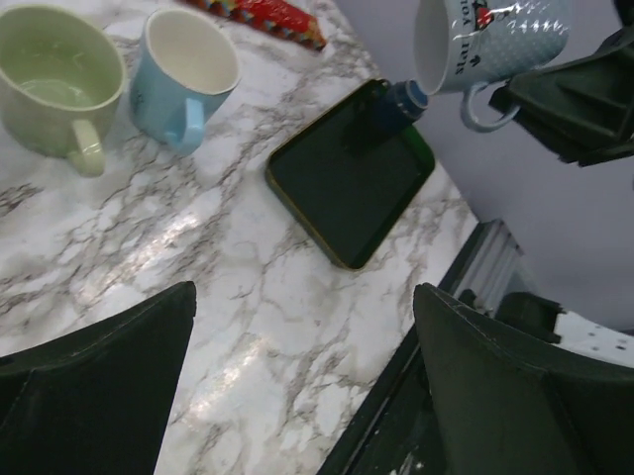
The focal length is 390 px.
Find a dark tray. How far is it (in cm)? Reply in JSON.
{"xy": [347, 180], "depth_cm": 54.6}
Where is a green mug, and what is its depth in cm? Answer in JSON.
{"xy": [62, 69], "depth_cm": 33.5}
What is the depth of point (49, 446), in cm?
7.0
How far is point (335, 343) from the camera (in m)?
0.46
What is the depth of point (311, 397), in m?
0.42
